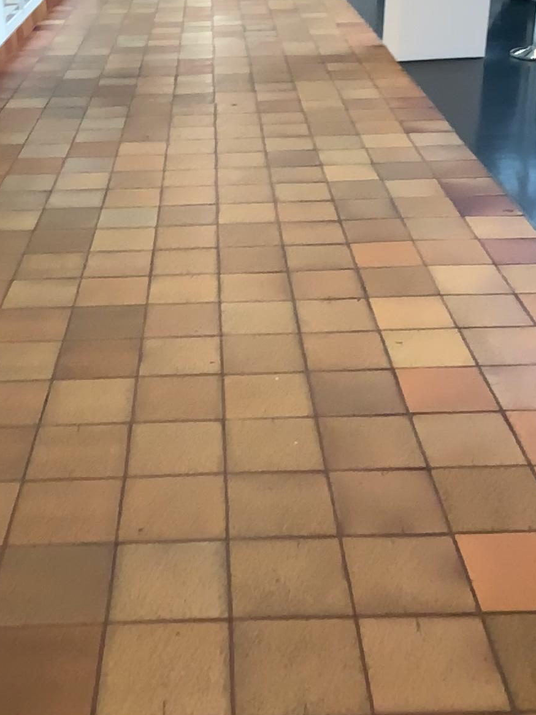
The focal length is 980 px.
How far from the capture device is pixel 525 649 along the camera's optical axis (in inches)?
77.2

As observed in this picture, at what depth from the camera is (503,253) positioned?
369 centimetres

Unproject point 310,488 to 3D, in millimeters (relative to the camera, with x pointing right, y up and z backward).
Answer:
(101, -315, -2413)

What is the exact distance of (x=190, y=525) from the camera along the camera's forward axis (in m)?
2.29

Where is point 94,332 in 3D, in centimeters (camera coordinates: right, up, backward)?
(-56, 8, -312)

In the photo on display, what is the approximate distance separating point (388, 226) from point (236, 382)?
4.46 feet

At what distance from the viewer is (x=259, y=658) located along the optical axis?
1929 millimetres

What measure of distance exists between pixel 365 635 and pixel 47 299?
1.80 metres

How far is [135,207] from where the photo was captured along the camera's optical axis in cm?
411

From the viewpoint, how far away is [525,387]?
9.30 feet

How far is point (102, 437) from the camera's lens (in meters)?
2.60

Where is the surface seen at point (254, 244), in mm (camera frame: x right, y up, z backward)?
(-51, 436, -3757)

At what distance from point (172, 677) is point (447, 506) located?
2.63 feet

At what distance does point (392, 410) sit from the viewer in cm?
273

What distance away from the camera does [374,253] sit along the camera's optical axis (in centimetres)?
368
